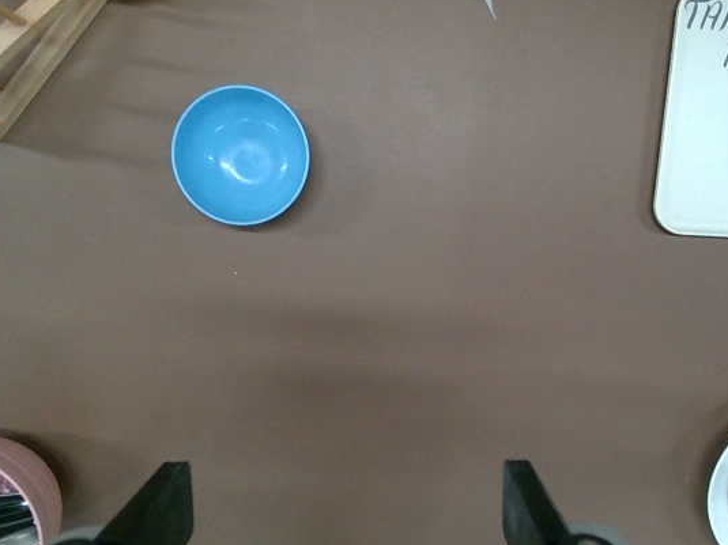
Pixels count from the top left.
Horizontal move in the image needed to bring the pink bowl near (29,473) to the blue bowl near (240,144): right.
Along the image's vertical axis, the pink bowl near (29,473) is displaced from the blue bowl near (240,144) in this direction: down.
